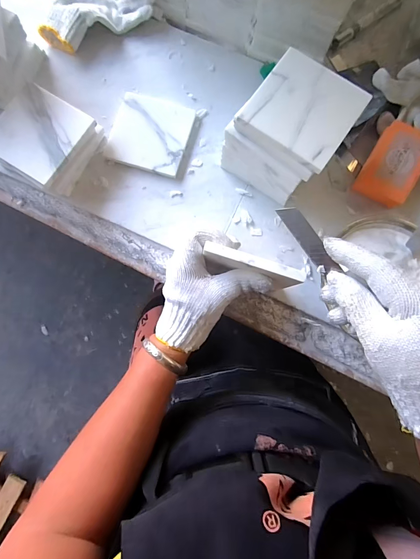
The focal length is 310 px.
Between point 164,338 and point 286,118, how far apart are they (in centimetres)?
25.7

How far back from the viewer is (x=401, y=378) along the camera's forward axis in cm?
23.4

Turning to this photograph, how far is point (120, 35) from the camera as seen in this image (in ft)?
1.380

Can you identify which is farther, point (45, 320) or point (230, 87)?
point (45, 320)

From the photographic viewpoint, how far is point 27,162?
13.68 inches

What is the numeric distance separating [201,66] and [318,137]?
242 mm

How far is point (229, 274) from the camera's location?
32.5cm

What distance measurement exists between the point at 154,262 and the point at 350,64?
1.360 feet

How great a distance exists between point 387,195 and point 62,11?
1.646 ft

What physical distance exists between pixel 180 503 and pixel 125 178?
1.152 feet

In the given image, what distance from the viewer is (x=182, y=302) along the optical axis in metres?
0.320

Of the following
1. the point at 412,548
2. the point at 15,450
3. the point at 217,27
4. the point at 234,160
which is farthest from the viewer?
the point at 15,450

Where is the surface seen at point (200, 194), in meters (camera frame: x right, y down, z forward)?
(-0.014, -0.115, 0.406)

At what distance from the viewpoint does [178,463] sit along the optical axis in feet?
1.018

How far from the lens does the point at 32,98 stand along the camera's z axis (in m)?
0.353

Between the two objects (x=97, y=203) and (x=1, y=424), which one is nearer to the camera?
(x=97, y=203)

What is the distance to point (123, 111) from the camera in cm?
40.1

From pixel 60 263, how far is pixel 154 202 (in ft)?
3.181

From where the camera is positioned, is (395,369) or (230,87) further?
(230,87)

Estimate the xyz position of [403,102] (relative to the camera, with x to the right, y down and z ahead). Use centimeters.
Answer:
(24.7, -22.8, 38.9)

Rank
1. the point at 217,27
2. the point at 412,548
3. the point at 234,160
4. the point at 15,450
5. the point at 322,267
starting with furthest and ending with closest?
the point at 15,450
the point at 217,27
the point at 234,160
the point at 322,267
the point at 412,548

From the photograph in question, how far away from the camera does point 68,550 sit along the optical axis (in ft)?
0.810

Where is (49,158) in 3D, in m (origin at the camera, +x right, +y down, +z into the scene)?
(-0.190, -0.145, 0.350)
